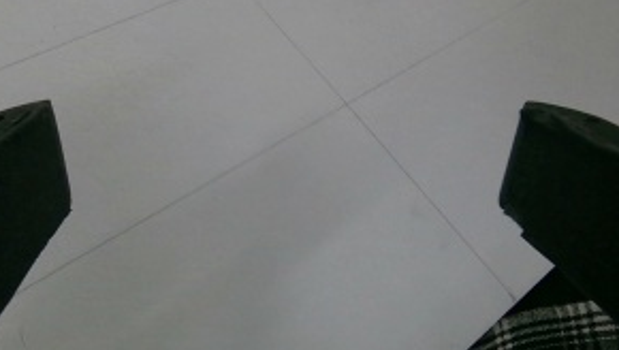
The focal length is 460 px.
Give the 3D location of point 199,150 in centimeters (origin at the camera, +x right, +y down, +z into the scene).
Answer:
(-4.6, -1.0, 19.0)

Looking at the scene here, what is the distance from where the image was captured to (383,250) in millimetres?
191

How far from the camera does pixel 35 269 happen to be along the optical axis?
153mm

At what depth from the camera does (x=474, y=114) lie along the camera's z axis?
0.769 feet

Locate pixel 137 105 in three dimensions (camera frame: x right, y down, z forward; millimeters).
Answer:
(-74, -30, 192)

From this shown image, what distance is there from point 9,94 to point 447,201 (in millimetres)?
191

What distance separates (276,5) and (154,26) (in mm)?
63

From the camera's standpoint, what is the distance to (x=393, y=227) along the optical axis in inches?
7.75

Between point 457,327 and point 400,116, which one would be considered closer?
point 457,327

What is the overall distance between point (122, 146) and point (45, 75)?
0.160 feet

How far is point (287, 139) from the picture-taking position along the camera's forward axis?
0.665ft

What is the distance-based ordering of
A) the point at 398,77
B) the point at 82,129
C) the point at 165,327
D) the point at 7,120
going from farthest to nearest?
the point at 398,77 → the point at 82,129 → the point at 165,327 → the point at 7,120

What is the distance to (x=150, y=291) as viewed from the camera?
161 mm

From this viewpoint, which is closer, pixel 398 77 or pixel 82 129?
pixel 82 129

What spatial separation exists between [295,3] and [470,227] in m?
0.14

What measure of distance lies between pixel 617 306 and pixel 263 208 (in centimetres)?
12.7

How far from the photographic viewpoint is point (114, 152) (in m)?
0.18

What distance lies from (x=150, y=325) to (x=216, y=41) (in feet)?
0.43

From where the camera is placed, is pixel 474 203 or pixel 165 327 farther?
pixel 474 203

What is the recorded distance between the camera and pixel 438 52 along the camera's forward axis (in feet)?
0.81

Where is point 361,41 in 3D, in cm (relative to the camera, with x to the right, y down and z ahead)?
(2.6, -6.8, 23.8)

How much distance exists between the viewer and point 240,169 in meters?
0.19

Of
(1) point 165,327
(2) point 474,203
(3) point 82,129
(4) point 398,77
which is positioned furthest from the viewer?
(4) point 398,77
